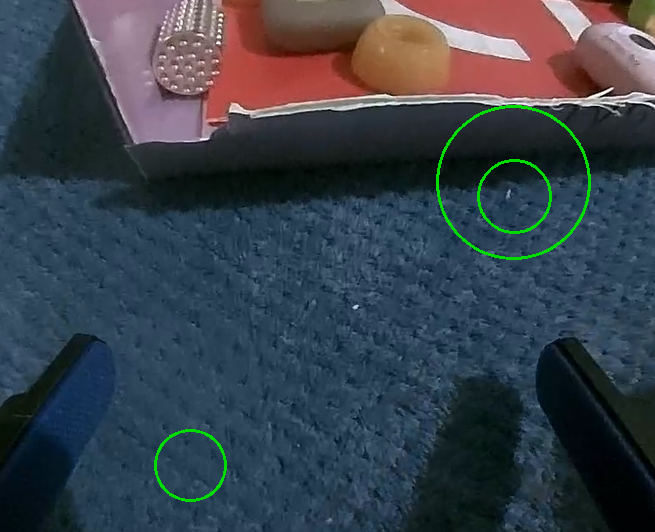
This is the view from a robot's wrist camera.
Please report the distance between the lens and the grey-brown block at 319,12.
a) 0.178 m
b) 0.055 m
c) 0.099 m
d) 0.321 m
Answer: a)
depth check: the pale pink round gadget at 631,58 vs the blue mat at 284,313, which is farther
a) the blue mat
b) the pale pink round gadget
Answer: b)
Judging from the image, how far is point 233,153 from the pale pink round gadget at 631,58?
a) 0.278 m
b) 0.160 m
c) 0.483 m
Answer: b)
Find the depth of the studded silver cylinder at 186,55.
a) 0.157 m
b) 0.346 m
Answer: a)
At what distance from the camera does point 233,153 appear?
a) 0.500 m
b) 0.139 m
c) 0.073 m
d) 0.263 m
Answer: b)
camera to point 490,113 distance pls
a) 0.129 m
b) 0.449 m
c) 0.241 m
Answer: a)
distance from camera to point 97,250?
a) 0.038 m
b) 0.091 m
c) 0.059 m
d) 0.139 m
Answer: d)
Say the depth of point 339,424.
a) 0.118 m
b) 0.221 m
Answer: a)
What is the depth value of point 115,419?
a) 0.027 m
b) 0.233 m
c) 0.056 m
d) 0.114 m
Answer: d)
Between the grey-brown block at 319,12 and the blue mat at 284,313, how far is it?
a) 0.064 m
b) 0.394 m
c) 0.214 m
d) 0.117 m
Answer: d)
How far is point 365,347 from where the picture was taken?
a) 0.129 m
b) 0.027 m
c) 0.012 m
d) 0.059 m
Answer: a)
